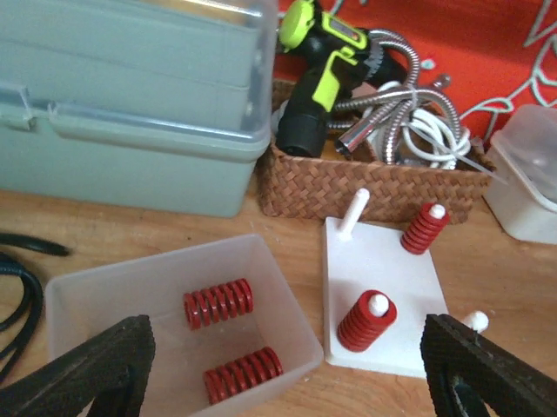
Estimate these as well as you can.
Question: Can you see a slimmer spring?
Answer: yep

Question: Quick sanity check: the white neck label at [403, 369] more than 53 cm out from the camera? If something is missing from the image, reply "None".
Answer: None

Question: Which object, the spot at [30, 258] or the spot at [172, 252], has more distance to the camera?
Answer: the spot at [30, 258]

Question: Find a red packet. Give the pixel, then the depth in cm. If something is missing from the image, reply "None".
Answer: None

Question: How far is the spot at [19, 228] from me, looking through this camera in cm?
Answer: 30.7 cm

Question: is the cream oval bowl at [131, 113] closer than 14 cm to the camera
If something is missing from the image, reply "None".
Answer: None

